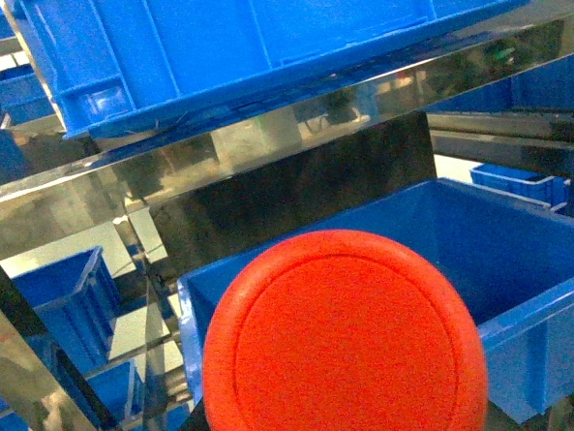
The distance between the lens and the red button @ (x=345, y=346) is 6.5cm.
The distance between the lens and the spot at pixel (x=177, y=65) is 25.4cm.
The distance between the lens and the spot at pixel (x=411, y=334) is 6.1cm.
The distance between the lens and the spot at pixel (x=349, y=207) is 66.6cm.
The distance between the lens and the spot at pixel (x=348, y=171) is 65.2cm.
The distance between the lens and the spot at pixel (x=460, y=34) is 37.0cm.
